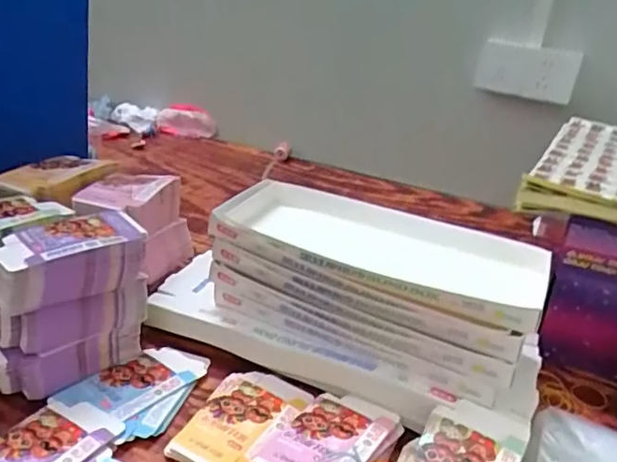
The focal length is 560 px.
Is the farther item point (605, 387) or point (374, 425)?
point (605, 387)

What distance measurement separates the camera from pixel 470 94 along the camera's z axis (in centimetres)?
116.7

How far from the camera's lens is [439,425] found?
0.548m

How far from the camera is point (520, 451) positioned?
0.520 metres

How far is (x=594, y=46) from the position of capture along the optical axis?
3.357ft

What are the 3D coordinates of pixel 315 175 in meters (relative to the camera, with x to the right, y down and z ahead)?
(0.015, -0.131, 1.318)

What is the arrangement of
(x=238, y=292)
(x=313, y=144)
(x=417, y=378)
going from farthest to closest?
(x=313, y=144), (x=238, y=292), (x=417, y=378)

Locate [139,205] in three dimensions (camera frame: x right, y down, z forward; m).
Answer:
(-0.204, -0.031, 0.672)

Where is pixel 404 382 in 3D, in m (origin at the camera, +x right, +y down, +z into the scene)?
(0.101, 0.159, 0.588)

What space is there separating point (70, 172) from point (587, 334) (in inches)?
27.03

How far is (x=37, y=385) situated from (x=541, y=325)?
0.590 m

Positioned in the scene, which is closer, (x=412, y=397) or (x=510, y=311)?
(x=510, y=311)

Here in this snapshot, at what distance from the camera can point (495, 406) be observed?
1.861ft

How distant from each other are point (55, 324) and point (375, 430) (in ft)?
1.103

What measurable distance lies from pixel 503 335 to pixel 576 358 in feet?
0.838

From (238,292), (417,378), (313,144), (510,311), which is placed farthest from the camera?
(313,144)

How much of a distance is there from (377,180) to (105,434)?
917mm

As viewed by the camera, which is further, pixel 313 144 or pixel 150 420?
pixel 313 144

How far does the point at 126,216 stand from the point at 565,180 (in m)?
0.524

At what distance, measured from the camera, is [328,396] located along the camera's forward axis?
1.954ft

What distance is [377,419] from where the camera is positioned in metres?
0.570

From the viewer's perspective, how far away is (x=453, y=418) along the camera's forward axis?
55.3 cm

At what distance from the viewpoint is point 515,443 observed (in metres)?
0.524
